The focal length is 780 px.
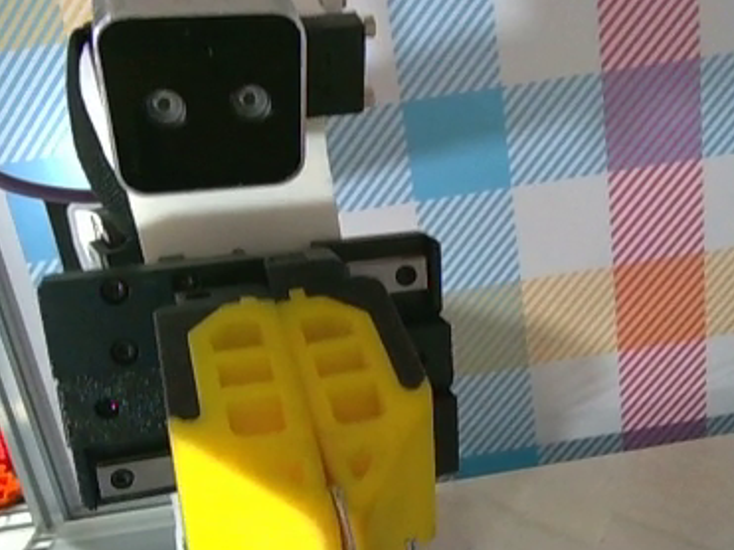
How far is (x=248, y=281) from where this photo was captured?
19.3 centimetres

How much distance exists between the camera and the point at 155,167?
17.4cm

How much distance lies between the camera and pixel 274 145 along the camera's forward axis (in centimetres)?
17.9

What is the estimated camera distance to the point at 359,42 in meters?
0.178

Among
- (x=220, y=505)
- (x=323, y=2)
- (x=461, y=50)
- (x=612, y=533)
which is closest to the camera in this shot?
(x=220, y=505)

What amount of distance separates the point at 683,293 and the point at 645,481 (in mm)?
188

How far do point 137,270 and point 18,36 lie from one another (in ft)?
1.815

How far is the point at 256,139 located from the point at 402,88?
1.678 feet

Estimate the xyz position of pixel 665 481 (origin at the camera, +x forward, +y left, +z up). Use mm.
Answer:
(645, -256, -177)

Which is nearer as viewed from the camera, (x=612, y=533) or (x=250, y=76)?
(x=250, y=76)

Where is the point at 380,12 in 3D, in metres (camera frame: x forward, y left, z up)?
(0.651, -0.012, 0.215)

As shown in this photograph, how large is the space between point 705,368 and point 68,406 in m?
0.697

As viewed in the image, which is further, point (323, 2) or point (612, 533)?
point (612, 533)

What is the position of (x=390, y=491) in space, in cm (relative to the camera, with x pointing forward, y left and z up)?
(13.3, -0.4, -3.7)

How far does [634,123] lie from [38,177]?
518mm

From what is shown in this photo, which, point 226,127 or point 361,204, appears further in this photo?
point 361,204

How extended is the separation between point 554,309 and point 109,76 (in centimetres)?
61.6

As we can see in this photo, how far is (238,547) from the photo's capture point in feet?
0.439

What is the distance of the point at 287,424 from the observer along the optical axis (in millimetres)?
140

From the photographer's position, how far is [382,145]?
0.681m

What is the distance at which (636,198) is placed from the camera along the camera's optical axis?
700 mm

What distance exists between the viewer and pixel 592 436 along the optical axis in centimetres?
76.6

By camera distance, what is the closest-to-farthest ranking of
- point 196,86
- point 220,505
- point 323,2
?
point 220,505
point 196,86
point 323,2
